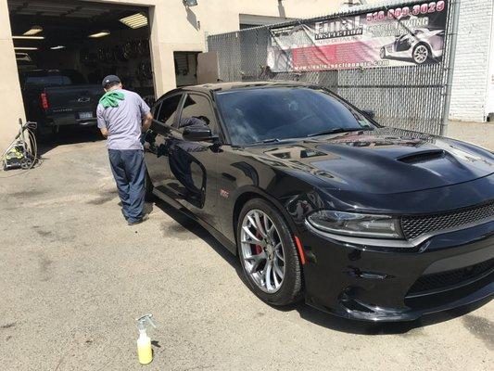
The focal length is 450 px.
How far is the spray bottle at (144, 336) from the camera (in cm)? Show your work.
Endpoints: (146, 314), (144, 365)
Physical size ≈ 31.0 cm
Size in the image = √((146 - 144)² + (365 - 314)²) = 51 px
Distance = focal length × physical size / size in the image = 450 × 31.0 / 51 = 273.5 cm
